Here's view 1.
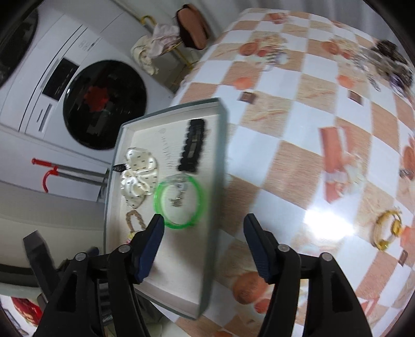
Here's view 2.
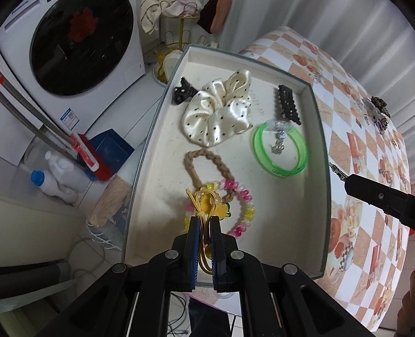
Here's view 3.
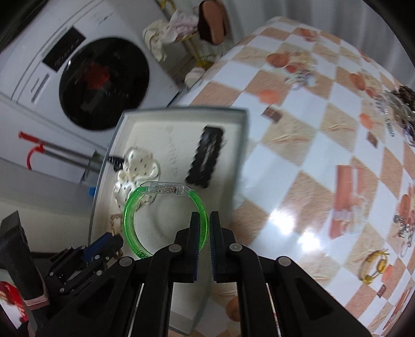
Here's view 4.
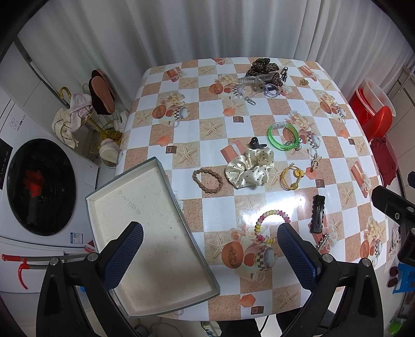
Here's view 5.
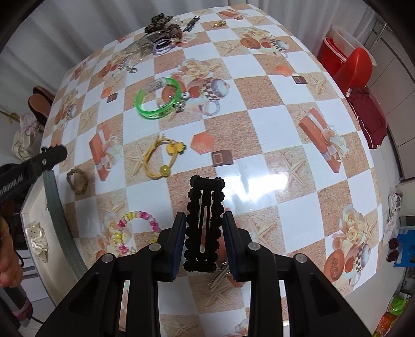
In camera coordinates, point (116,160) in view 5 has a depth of 22.1 centimetres.
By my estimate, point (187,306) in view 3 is 16.6 centimetres from the camera.
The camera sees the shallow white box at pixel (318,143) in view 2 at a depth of 20.1 centimetres.
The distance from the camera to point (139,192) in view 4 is 32.5 centimetres.
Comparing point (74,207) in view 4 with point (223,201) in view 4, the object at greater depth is point (74,207) in view 4.
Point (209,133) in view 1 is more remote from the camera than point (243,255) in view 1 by 5.1 centimetres.
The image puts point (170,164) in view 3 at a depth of 21.9 centimetres.
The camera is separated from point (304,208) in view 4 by 28.9 centimetres.
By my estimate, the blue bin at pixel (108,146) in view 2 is 74.4 centimetres from the camera.
